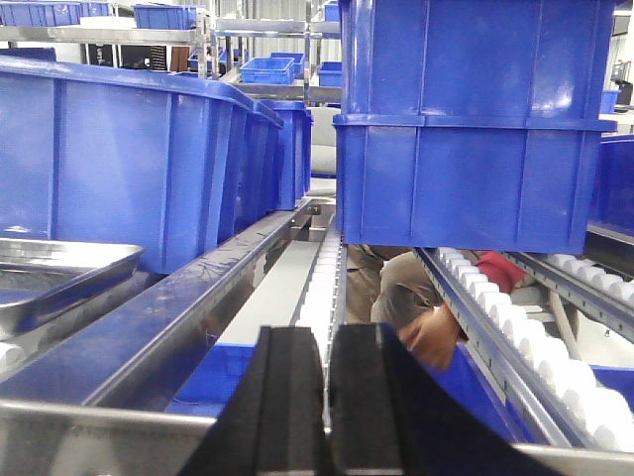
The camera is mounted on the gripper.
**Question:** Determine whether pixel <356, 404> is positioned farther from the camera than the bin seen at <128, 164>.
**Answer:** No.

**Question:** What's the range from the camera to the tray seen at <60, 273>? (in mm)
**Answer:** 409 millimetres.

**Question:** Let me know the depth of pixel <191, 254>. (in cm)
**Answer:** 43.5 centimetres.

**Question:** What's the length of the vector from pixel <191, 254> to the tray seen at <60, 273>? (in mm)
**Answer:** 105 millimetres.

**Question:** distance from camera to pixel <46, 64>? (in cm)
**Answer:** 39.6 centimetres.

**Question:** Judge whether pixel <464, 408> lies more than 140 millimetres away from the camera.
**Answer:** No.

